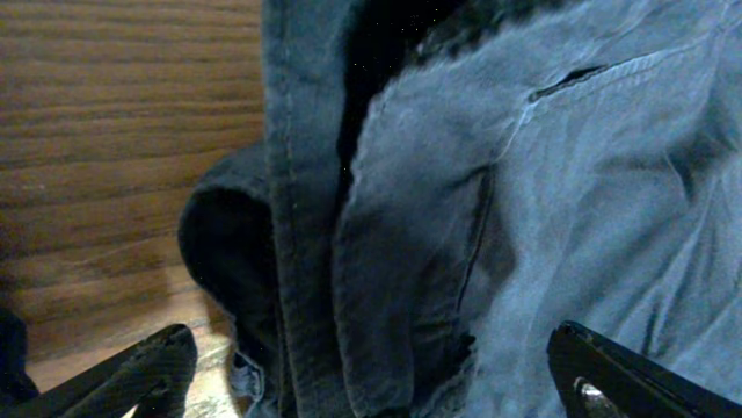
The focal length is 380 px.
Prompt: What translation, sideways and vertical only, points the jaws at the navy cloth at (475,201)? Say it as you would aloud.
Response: Right four centimetres and up zero centimetres.

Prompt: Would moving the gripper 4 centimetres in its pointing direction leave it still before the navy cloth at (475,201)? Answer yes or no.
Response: Yes.

